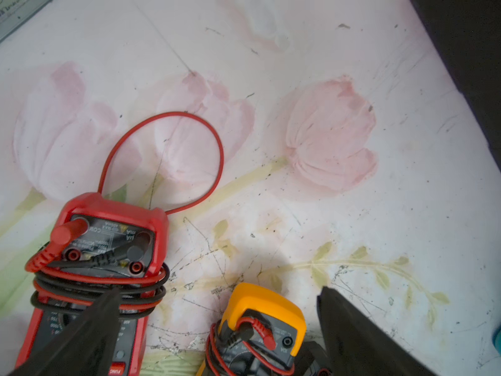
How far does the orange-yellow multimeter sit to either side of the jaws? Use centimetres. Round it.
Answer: 3 cm to the right
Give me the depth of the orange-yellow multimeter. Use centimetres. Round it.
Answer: 17 cm
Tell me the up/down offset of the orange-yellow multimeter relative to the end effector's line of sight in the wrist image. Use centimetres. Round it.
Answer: 9 cm down
